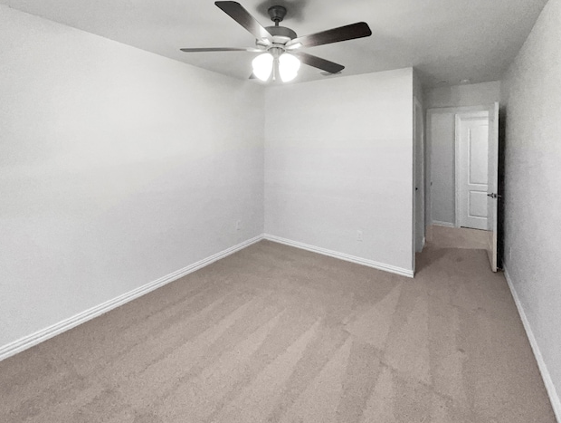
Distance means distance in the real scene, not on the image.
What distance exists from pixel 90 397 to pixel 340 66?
2.59 meters

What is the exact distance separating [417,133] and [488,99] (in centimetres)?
127

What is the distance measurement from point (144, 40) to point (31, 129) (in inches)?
44.2

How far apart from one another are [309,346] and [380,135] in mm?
2476

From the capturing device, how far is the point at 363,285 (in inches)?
127

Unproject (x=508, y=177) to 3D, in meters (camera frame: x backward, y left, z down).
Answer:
(-3.34, -2.50, -0.37)

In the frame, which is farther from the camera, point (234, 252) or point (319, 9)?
point (234, 252)

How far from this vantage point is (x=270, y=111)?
175 inches

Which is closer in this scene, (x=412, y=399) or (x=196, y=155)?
(x=412, y=399)

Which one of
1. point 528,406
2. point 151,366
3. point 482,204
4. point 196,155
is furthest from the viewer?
point 482,204

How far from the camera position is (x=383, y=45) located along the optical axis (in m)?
2.62

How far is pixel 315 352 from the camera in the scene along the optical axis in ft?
7.08

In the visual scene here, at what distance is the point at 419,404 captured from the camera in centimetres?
170

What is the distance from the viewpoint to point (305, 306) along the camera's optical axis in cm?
280

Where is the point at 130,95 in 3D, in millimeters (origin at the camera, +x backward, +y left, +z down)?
(-2794, 1361, -1053)

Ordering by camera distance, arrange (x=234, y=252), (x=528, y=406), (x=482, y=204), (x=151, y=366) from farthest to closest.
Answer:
(x=482, y=204), (x=234, y=252), (x=151, y=366), (x=528, y=406)

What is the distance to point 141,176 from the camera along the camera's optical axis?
9.70 feet

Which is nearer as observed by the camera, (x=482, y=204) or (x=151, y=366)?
(x=151, y=366)

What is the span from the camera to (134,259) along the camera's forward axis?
295 cm

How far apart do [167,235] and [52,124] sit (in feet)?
4.65

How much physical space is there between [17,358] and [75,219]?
1.02m

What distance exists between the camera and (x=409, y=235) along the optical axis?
11.4 feet

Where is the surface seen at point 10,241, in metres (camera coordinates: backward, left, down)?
(-2.15, 1.87, 0.21)
